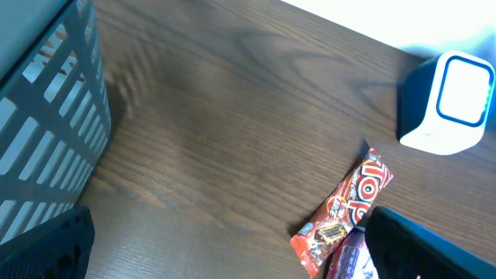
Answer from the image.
> How much approach distance remains between the fingertips and the basket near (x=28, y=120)?
A. 5.7 centimeters B. 58.0 centimeters C. 26.8 centimeters D. 12.3 centimeters
A. 5.7 centimeters
> How far apart are the jaw tips and the orange-red candy bar?
A. 60.9 centimeters B. 29.6 centimeters C. 125.5 centimeters
B. 29.6 centimeters
> Tell me the up/down offset of the basket relative to the end effector's line of sight in the wrist image. Give it in cm.
1.0 centimeters up.
